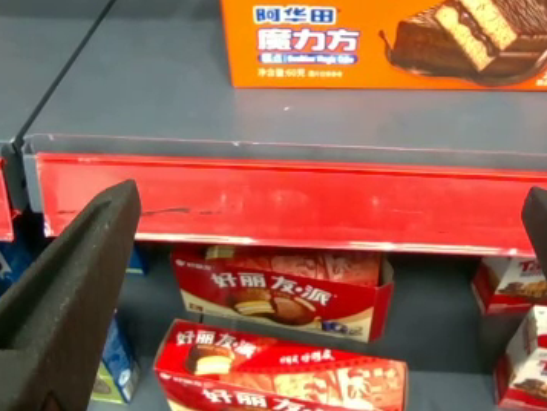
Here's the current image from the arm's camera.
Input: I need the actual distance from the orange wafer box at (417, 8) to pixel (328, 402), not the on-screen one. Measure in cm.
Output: Around 36.3 centimetres.
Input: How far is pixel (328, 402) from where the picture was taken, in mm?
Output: 466 millimetres from the camera.
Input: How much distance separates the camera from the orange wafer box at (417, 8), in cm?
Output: It's roughly 23.3 centimetres from the lens.
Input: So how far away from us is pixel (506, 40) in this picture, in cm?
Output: The depth is 24.0 centimetres.
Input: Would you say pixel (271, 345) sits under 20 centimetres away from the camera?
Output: no
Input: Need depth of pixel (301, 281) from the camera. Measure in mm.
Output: 569 millimetres.
